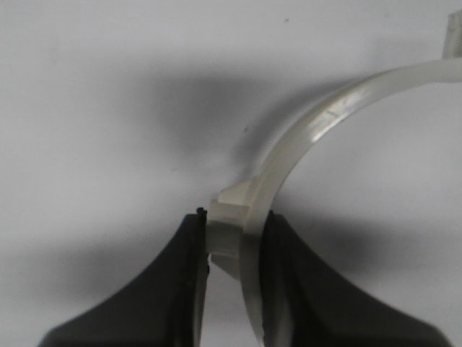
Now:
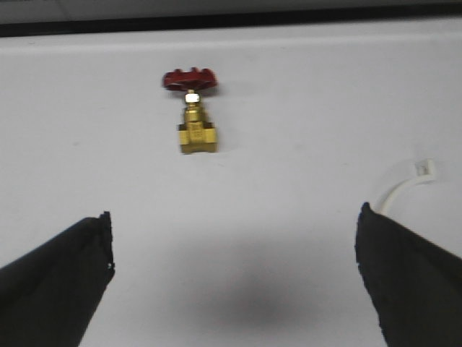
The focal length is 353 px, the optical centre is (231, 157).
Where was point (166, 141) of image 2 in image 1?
out of view
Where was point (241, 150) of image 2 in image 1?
out of view
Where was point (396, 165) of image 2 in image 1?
[388, 40]
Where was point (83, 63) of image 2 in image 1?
out of view
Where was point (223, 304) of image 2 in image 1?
out of view
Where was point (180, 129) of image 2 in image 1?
out of view
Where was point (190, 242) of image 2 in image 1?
out of view
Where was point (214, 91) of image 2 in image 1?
out of view
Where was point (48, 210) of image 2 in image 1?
out of view
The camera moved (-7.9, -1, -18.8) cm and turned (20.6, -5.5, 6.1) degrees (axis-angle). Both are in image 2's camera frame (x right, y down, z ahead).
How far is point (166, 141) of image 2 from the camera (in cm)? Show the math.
Same point in image 1: out of view, so can't triangulate
Depth by eye ≈ 33.9 cm
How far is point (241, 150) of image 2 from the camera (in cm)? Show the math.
Same point in image 1: out of view, so can't triangulate
Depth by eye ≈ 34.1 cm
